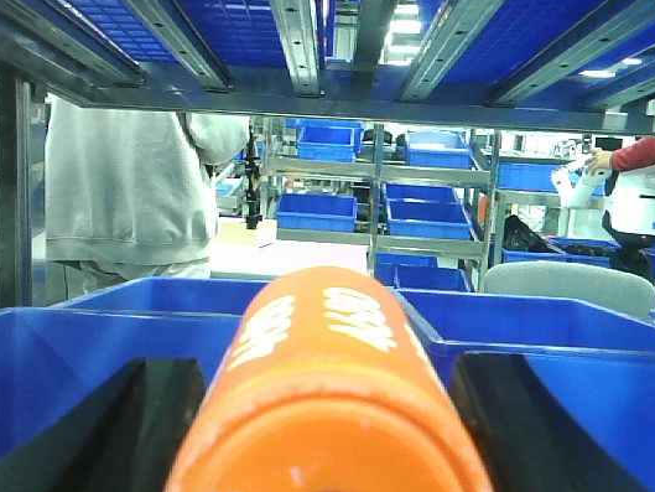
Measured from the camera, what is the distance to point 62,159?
1.469 metres

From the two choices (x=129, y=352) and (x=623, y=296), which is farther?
(x=623, y=296)

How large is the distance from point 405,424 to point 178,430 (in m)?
0.041

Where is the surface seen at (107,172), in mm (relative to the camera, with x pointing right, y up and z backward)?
(-525, 174, -1447)

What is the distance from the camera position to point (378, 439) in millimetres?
87

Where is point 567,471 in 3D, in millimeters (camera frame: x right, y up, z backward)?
(34, -31, -88)

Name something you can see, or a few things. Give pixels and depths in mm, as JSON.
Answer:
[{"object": "blue bin", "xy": [46, 372], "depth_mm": 615}, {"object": "orange cylindrical capacitor", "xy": [325, 434], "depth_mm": 87}]

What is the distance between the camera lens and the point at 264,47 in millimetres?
789

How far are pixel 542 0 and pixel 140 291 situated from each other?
73.8 cm

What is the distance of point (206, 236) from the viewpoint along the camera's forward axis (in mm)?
1537

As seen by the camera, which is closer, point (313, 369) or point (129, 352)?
point (313, 369)

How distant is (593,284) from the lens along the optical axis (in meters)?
1.539

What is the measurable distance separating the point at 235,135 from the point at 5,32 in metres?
0.877

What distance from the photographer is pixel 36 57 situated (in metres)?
0.724

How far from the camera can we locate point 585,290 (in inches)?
60.55

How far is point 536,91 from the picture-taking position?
818mm

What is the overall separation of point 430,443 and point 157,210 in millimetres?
1421

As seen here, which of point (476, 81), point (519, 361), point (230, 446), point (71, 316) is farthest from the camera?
point (476, 81)
